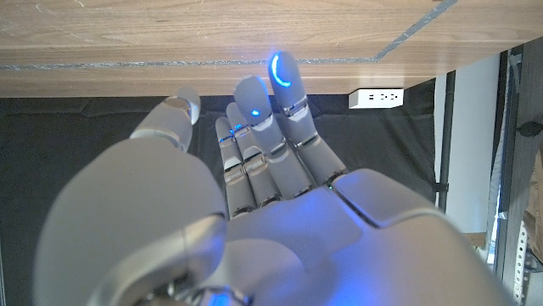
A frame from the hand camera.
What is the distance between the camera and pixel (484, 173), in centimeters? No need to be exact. 139 cm
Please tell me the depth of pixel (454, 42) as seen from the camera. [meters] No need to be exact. 0.31 m
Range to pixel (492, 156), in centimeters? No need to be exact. 138 cm
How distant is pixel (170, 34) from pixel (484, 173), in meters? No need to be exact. 2.07 m
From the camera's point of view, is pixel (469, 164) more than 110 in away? no
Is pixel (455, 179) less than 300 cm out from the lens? yes
